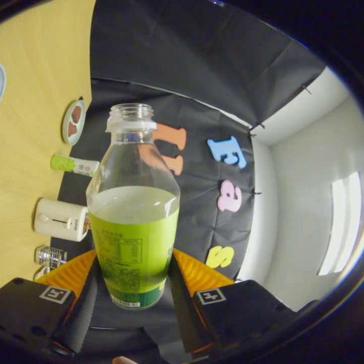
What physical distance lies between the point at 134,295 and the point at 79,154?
785 mm

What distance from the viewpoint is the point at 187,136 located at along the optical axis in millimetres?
1034

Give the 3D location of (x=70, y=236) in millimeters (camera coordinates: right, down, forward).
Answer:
(-352, 209, 410)

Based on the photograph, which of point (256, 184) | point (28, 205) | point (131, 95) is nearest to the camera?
point (28, 205)

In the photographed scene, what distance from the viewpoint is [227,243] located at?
1.066 metres

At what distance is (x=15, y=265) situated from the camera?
240 mm

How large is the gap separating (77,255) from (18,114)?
748 millimetres

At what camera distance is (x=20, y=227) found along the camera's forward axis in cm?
31.3

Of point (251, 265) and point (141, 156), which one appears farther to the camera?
point (251, 265)

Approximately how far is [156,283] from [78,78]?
871 millimetres

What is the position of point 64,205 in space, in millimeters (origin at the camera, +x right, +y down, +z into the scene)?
(-382, 93, 429)

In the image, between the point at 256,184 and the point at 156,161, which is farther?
the point at 256,184

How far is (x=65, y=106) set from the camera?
48.3 cm

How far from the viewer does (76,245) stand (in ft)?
1.986

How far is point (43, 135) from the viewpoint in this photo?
0.392m

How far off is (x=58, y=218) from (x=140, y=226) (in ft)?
1.638

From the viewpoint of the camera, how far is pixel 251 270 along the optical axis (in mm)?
1268
